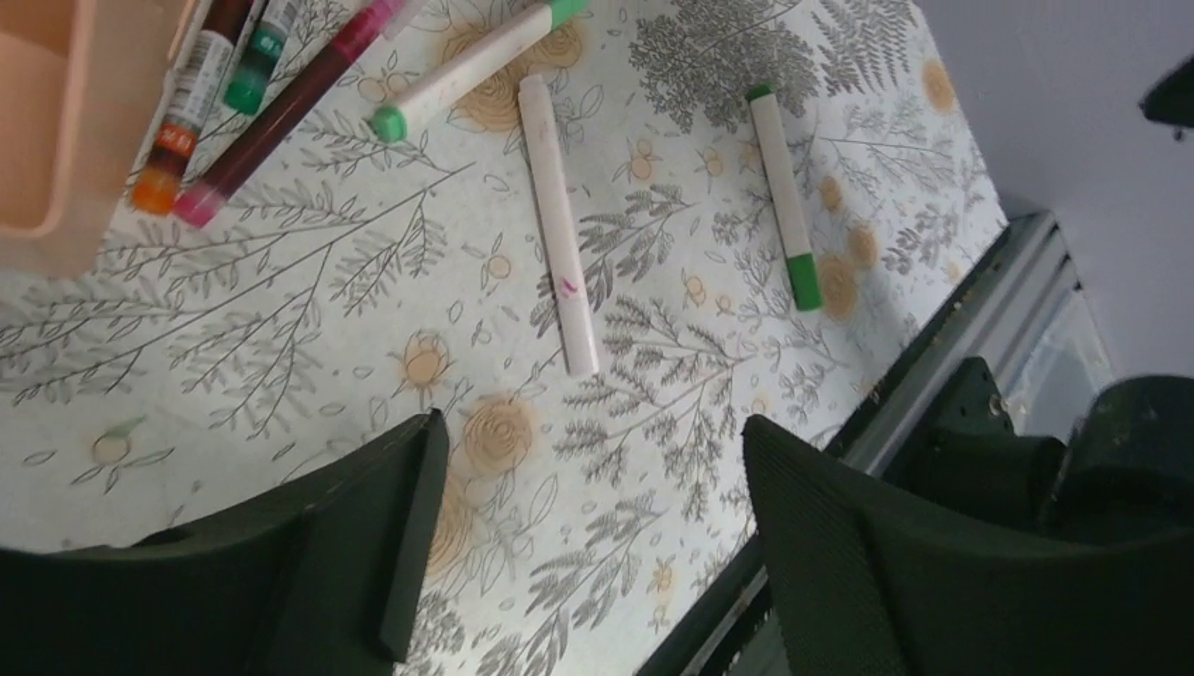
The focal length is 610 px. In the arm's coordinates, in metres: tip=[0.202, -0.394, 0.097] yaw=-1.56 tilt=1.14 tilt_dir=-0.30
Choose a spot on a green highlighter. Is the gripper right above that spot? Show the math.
Green highlighter: pixel (761, 97)
Where the gripper would land: (463, 430)
Gap right in the image ~ 0.151 m
Gap up in the image ~ 0.176 m
Image right, in the arm's axes = (cos(yaw), sin(yaw)) = (cos(-1.56), sin(-1.56)) = (0.011, -1.000)
Image up, in the arm's axes = (-sin(yaw), cos(yaw)) = (1.000, 0.011)
Move = gap right * image right + gap up * image up = 0.151 * (0.011, -1.000) + 0.176 * (1.000, 0.011) = (0.178, -0.149) m
Goal = tip + move = (0.202, -0.394) + (0.178, -0.149) = (0.380, -0.543) m
Distance to move = sqrt(0.178**2 + (-0.149)**2) = 0.232 m
Lined up (within 0.02 m)? 0.232 >= 0.02, so no
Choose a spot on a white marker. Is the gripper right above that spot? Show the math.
White marker: pixel (537, 106)
Where the gripper would land: (463, 430)
Gap right in the image ~ 0.020 m
Gap up in the image ~ 0.129 m
Image right, in the arm's axes = (cos(yaw), sin(yaw)) = (cos(-1.56), sin(-1.56)) = (0.011, -1.000)
Image up, in the arm's axes = (-sin(yaw), cos(yaw)) = (1.000, 0.011)
Move = gap right * image right + gap up * image up = 0.020 * (0.011, -1.000) + 0.129 * (1.000, 0.011) = (0.129, -0.019) m
Goal = tip + move = (0.202, -0.394) + (0.129, -0.019) = (0.331, -0.413) m
Distance to move = sqrt(0.129**2 + (-0.019)**2) = 0.130 m
Lined up (within 0.02 m)? 0.130 >= 0.02, so no
